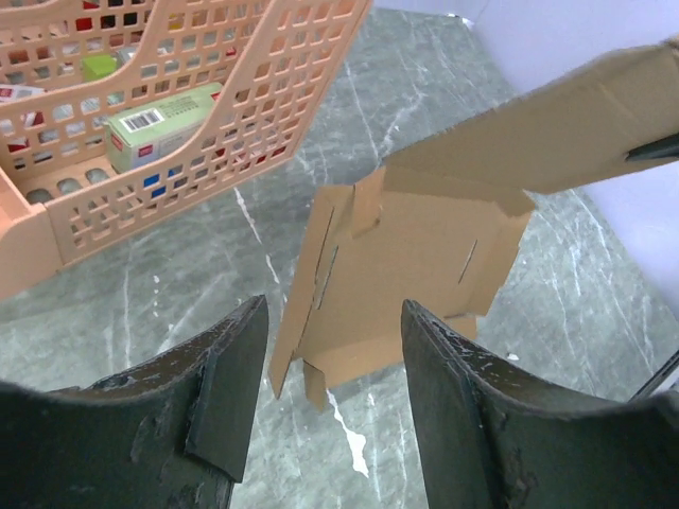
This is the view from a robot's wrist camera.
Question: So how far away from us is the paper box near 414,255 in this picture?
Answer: 0.354 m.

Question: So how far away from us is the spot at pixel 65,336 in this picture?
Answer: 0.302 m.

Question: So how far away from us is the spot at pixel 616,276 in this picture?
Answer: 0.635 m.

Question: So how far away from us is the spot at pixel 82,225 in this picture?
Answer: 0.301 m.

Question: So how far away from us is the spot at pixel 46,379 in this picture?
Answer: 0.286 m.

